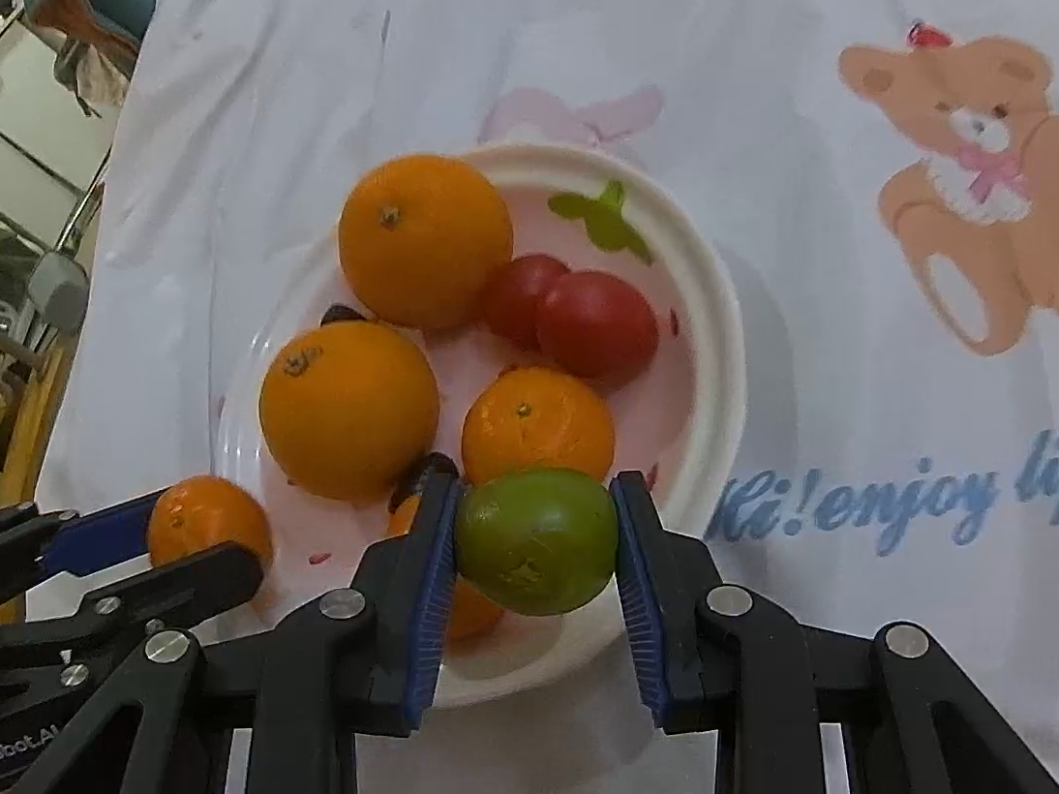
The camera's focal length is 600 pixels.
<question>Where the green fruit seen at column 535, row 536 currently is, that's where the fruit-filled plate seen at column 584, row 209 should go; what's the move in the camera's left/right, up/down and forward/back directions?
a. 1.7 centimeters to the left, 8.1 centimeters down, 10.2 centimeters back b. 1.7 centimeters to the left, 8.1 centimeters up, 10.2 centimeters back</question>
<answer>a</answer>
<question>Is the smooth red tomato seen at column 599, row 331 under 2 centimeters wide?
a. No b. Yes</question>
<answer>a</answer>
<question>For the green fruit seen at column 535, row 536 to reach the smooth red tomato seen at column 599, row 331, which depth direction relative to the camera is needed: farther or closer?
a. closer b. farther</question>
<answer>b</answer>
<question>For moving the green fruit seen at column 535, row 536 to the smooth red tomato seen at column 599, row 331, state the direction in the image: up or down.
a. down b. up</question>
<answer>b</answer>
